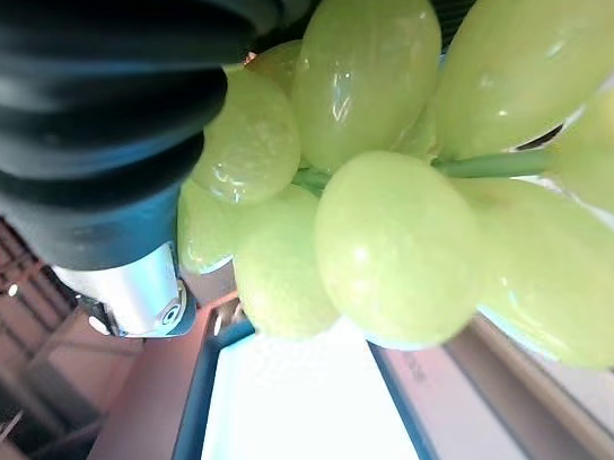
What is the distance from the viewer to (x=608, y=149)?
0.061 m

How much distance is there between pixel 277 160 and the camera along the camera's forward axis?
75 millimetres

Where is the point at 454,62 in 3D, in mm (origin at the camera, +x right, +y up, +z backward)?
(29, 33, -72)

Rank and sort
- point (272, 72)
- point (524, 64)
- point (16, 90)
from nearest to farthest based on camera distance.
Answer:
point (16, 90), point (524, 64), point (272, 72)

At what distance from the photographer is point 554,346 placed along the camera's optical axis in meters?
0.067

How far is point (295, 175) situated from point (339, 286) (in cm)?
2.9

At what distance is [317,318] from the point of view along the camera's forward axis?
7.8 centimetres

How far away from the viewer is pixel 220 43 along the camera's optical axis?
0.185 feet

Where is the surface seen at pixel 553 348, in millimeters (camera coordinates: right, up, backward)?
(47, -23, -67)

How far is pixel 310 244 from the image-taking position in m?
0.078

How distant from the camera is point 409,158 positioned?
2.71 inches

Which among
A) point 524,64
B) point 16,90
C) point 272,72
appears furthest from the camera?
point 272,72

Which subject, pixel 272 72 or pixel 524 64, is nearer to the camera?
pixel 524 64

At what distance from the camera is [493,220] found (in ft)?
0.214

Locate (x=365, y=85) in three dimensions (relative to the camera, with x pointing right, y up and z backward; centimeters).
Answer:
(1.1, 2.8, -7.1)

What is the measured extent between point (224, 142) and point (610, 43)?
0.068m

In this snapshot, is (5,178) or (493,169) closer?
(5,178)

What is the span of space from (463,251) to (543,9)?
0.040m

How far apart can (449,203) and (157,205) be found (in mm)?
55

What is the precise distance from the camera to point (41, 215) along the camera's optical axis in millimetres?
52

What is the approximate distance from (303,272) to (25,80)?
0.054 metres

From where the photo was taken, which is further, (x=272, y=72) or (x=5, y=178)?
(x=272, y=72)
